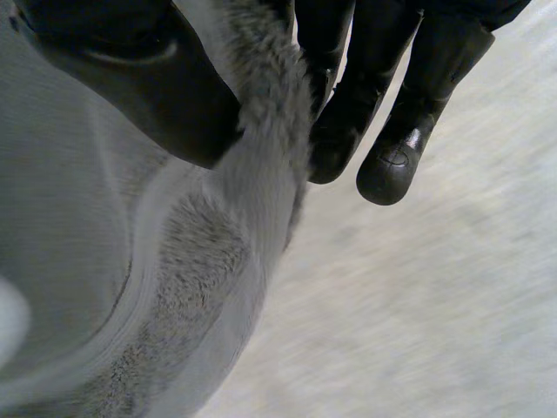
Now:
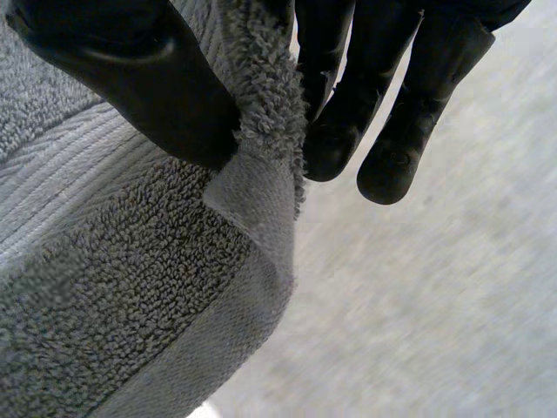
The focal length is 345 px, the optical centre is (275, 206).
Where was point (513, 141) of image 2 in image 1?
out of view
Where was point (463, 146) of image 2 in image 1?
[556, 188]
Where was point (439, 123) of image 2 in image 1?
[527, 158]
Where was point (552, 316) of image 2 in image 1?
out of view
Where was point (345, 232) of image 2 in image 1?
[404, 269]
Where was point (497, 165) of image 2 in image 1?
out of view
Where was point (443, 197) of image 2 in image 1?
[530, 243]
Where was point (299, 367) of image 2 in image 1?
out of view
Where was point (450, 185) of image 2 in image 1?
[539, 231]
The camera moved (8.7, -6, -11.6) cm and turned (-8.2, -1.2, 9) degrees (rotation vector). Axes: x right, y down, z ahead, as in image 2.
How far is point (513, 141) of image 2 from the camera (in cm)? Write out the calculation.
Same point in image 1: out of view, so can't triangulate
Depth by eye ≈ 59.2 cm
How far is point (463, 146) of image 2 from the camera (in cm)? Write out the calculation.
Same point in image 1: (556, 188)
Lens distortion: small
With the camera's turn undone = (556, 188) rotated by (8.2, 1.2, -9) degrees = (566, 90)
Shift in x = 566 − 463 = 103 px
Pixels from centre = 566 − 275 = 291 px
Depth = (focal length × move right − pixels from centre × move ahead) / shift = (345 × 8.7 − 291 × (-11.6)) / 103 = (3001.5 − (-3375.6)) / 103 = 6377.1 / 103 = 61.9 cm
